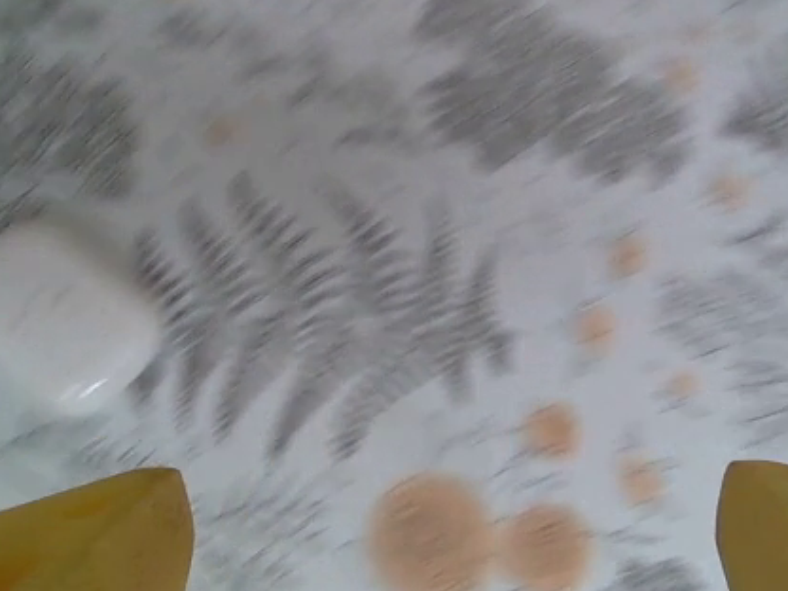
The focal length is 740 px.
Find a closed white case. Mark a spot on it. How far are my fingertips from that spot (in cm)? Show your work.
Where the fingertips would meet: at (454, 498), depth ≈ 9.4 cm
Closed white case: at (57, 313), depth ≈ 21.5 cm
Forward = object depth - fingertip depth = 21.5 - 9.4 = 12.1 cm
Right of the fingertips ≈ -11.4 cm
Down from the fingertips ≈ -0.9 cm
Distance = √(forward² + right² + down²) = √(12.1² + (-11.4)² + (-0.9)²) = 16.6 cm
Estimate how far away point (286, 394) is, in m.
0.24
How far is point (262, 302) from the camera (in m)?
0.25
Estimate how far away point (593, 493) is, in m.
0.26
